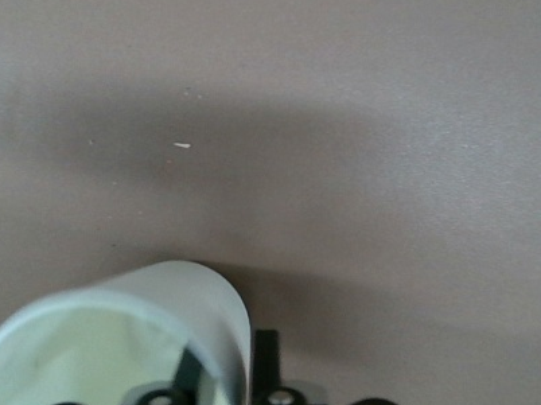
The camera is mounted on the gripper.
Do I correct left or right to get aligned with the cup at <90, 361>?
left
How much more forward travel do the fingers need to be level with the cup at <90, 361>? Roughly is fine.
1cm
